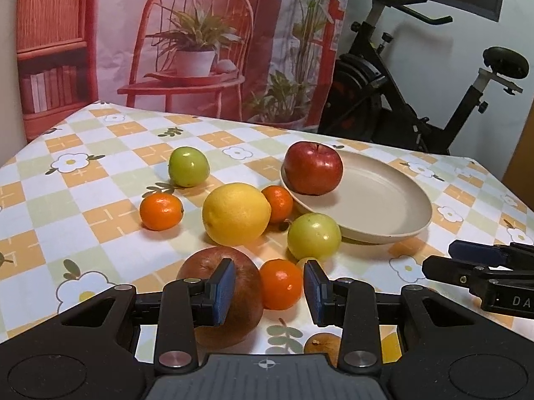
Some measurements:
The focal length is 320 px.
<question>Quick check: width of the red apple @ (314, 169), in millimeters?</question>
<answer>approx. 70 mm</answer>
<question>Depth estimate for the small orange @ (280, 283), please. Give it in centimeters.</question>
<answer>approx. 22.0 cm</answer>
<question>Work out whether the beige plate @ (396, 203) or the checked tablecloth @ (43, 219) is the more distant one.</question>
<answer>the beige plate</answer>
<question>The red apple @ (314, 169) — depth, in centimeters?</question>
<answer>approx. 34.3 cm</answer>
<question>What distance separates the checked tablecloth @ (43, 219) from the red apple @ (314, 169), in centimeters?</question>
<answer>approx. 29.7 cm</answer>
